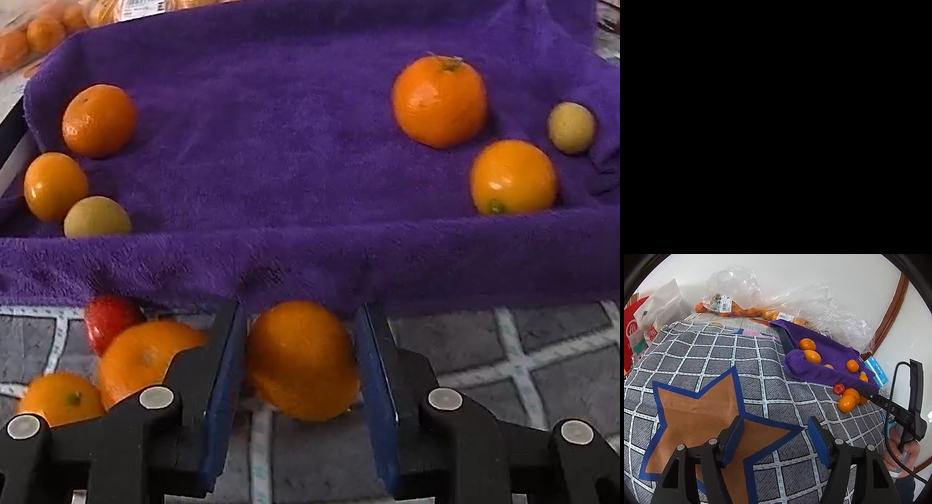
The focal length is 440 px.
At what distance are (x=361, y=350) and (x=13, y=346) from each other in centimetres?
14.2

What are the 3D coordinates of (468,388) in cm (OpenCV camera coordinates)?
(5.0, 4.4, 13.0)

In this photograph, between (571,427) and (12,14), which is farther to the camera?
(12,14)

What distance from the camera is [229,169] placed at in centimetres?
19.9

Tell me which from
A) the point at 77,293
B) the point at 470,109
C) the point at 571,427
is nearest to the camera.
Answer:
the point at 571,427

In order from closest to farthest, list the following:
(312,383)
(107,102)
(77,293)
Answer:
(312,383), (77,293), (107,102)

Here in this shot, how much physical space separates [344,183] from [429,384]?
0.371 ft

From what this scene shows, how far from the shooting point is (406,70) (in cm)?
18.1

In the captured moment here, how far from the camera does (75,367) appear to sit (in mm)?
146

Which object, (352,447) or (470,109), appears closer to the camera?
(352,447)

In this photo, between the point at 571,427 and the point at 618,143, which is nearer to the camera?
the point at 571,427

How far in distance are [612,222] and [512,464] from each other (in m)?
0.093

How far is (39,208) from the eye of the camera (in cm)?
17.1

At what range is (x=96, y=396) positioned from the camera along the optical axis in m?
0.117

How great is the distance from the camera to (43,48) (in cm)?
33.2

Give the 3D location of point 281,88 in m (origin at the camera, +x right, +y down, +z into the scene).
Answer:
(-0.016, -0.091, 0.237)

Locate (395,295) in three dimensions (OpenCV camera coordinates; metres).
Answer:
(0.027, 0.014, 0.139)

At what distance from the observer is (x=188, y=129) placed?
0.724 feet

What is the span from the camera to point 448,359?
13.8 cm

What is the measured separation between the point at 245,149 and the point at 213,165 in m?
0.018

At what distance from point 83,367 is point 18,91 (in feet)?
0.914

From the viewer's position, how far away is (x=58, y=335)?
0.508 feet

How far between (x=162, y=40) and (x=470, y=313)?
250 mm
